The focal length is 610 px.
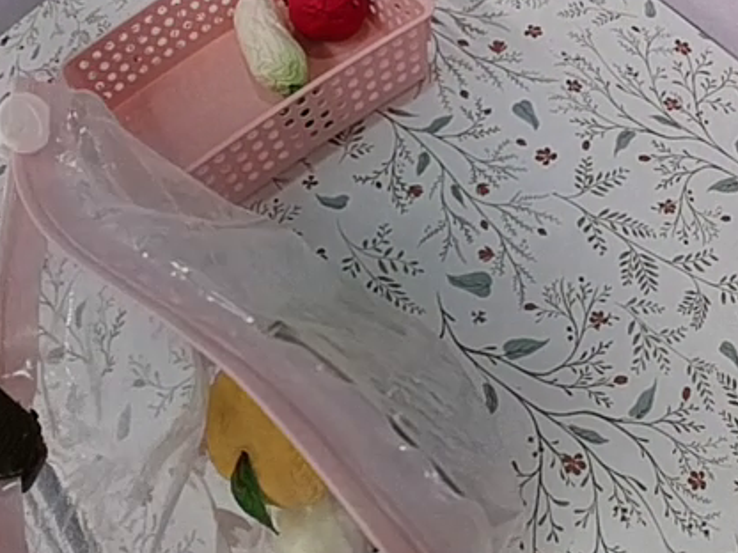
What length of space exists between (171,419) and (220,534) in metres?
0.095

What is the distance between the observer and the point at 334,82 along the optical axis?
1.456 feet

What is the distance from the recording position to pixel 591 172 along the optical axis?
0.456 m

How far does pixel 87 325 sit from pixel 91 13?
0.407 m

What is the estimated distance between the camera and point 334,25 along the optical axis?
1.661 feet

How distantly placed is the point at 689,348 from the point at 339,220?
0.284 meters

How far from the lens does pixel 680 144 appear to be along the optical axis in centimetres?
45.2

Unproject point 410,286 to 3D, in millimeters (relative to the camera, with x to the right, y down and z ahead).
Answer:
(31, 7, 446)

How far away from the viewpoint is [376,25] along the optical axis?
1.760 feet

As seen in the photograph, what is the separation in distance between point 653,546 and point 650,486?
43 millimetres

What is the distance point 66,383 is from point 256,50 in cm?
32.5

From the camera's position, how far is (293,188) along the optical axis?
494mm

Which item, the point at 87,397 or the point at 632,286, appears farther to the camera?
the point at 87,397

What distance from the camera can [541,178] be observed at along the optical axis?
461 mm

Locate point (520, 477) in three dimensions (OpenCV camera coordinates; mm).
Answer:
(100, 136, 383)

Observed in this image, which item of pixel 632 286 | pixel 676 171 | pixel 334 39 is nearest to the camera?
pixel 632 286

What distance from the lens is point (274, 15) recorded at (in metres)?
0.509

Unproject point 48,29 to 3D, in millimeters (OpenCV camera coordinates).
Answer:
(-410, -301, 647)

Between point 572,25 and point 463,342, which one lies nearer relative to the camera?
point 463,342

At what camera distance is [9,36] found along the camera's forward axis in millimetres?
660

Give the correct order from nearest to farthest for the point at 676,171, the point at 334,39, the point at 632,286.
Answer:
the point at 632,286
the point at 676,171
the point at 334,39

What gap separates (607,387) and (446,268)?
146mm
